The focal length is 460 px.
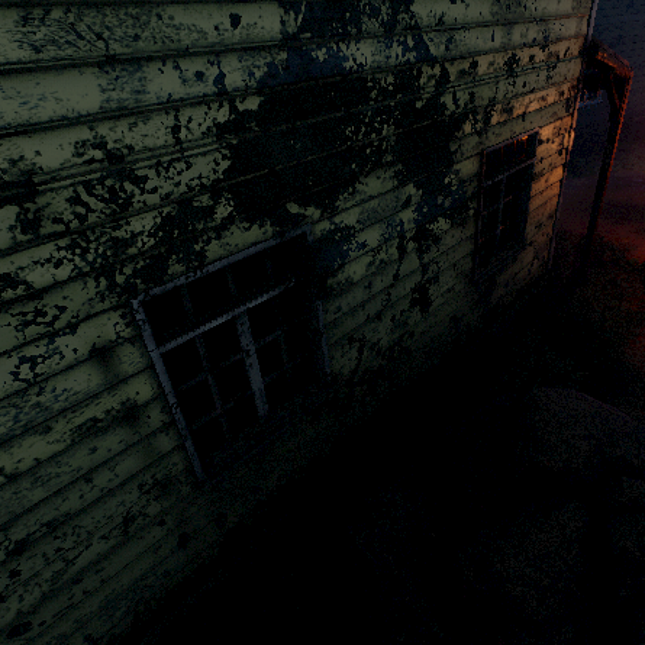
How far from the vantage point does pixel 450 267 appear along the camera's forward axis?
524cm

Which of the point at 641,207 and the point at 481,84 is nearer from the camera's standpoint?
the point at 481,84

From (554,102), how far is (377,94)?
11.7ft

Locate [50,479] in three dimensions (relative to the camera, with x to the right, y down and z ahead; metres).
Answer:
(-1.49, 0.88, 2.54)

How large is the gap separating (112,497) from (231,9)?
2.87 meters

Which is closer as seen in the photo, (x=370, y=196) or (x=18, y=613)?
(x=18, y=613)

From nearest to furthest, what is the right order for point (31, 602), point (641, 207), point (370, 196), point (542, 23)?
point (31, 602), point (370, 196), point (542, 23), point (641, 207)

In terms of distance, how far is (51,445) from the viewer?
250 centimetres

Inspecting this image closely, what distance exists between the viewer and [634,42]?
17467 mm

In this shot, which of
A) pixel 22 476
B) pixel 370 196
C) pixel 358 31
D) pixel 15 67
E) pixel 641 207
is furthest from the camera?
pixel 641 207

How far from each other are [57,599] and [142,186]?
98.2 inches

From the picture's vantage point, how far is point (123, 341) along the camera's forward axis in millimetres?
2657

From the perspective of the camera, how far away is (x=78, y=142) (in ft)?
7.53

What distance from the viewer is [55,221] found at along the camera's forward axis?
2.28 meters

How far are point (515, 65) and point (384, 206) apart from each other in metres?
2.46

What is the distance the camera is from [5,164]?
2112 millimetres

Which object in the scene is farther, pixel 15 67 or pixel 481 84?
pixel 481 84

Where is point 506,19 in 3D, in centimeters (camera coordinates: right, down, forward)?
(177, -284, 467)

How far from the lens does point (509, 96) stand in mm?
5125

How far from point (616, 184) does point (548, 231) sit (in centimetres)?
1014

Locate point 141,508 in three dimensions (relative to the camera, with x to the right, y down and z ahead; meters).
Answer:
(-1.20, 1.25, 3.02)

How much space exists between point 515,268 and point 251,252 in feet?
15.8

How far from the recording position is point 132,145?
97.3 inches
